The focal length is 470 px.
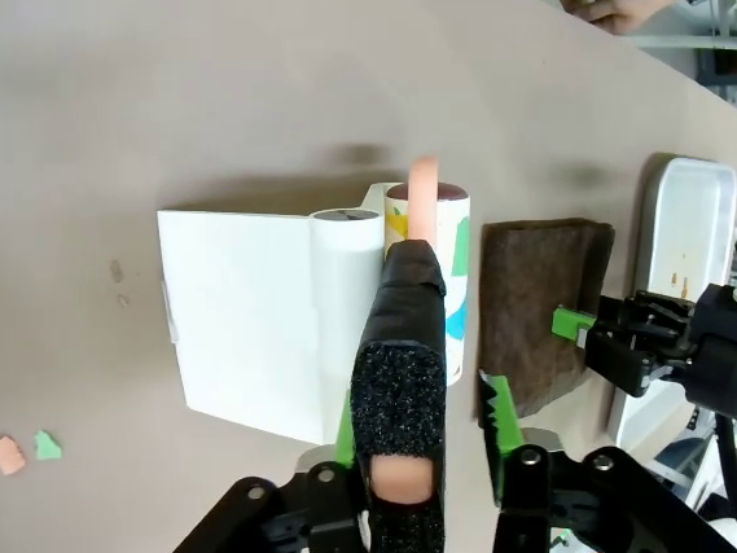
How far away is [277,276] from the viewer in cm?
18.4

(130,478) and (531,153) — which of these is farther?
(531,153)

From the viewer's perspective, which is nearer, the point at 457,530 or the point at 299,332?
the point at 299,332

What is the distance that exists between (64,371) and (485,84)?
0.294m

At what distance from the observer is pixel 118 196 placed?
18.9 cm

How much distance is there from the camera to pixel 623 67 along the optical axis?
356 mm

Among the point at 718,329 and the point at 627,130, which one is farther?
the point at 627,130

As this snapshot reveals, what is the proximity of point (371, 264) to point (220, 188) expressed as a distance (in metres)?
0.099

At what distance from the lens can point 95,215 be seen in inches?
7.31

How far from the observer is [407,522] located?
0.359ft

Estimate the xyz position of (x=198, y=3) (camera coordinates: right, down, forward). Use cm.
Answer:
(-8.0, -12.7, 18.2)

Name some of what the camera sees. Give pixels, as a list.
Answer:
- lint roller (455,294)

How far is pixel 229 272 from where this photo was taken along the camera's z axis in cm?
19.3

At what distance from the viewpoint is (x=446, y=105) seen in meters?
0.268

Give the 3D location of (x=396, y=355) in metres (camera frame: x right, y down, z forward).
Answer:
(0.006, 0.017, 0.099)

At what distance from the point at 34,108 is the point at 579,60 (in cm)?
36.9

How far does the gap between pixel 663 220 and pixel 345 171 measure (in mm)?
413

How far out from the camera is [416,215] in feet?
0.608
